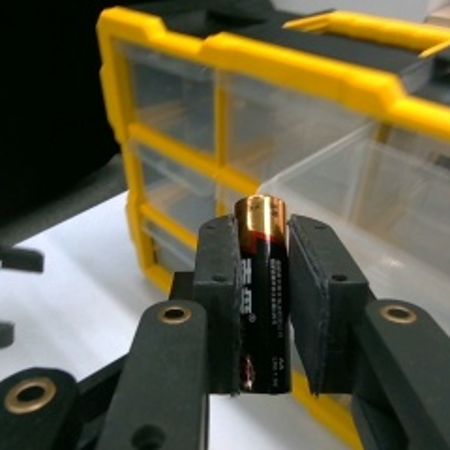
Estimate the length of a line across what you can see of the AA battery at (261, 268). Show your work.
Physical span ≈ 5.3 cm
Edge pixels: (260, 195), (265, 392)
Span in pixels = sqrt((265 - 260)^2 + (392 - 195)^2) = 197 px
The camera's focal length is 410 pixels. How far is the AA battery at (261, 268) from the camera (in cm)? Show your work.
Depth = focal length * physical span / span in pixels = 410 * 5.3 / 197 = 11.0 cm
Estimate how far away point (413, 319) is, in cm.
6.8
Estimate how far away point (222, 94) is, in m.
0.288
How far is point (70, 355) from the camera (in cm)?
43.9
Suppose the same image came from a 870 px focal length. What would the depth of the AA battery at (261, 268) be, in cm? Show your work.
Depth = focal length * physical span / span in pixels = 870 * 5.3 / 197 = 23.4 cm
